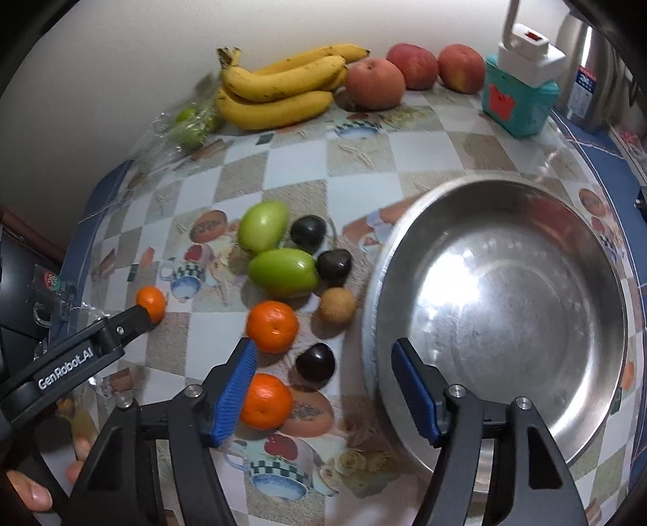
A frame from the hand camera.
Check which of the dark plum at pixel (316,363) and the small orange at pixel (151,302) is farther from the camera.
=> The small orange.
Tell me how far it is between the dark plum at pixel (316,363) and the point at (450,276).
=> 5 in.
Give the depth of the point at (450,276) relative to the camera.
=> 7 in.
Which sits further from the lens, the point at (312,428) or the point at (242,271)?
=> The point at (242,271).
